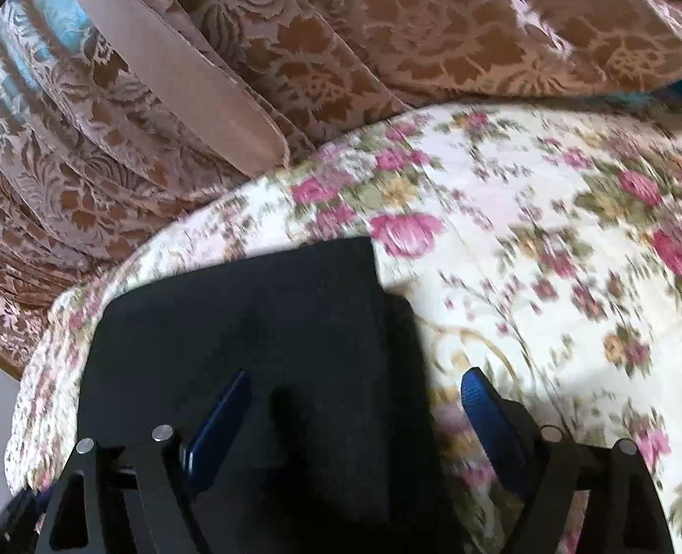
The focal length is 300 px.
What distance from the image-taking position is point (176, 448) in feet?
0.214

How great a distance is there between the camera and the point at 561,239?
0.188 metres

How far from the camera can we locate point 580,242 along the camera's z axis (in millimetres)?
179

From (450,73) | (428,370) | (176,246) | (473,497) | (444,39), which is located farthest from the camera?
(176,246)

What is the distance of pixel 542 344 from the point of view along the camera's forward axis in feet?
0.500

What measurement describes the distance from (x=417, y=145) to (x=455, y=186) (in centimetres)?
9.7

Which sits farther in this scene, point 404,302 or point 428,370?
point 404,302

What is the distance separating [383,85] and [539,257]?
0.333 m

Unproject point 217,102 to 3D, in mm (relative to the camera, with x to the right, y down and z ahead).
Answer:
(-158, -221, 315)

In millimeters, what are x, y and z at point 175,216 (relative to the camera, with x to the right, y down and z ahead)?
(-316, -119, 508)

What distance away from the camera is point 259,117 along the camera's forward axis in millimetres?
340

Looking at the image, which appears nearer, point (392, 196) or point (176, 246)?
point (392, 196)

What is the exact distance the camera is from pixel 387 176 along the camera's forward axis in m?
0.313

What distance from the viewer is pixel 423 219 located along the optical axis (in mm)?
257

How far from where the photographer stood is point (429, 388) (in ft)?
0.543

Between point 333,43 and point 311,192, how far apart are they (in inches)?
8.10

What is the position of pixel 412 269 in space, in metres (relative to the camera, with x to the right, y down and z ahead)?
(0.055, -0.006, 0.228)

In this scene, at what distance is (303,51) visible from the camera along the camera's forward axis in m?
0.308

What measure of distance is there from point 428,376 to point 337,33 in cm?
40.3

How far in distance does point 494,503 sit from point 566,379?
82 mm

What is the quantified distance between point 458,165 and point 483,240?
112 mm

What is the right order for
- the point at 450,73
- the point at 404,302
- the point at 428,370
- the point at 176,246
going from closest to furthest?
the point at 428,370
the point at 404,302
the point at 450,73
the point at 176,246

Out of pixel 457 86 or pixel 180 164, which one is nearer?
pixel 457 86
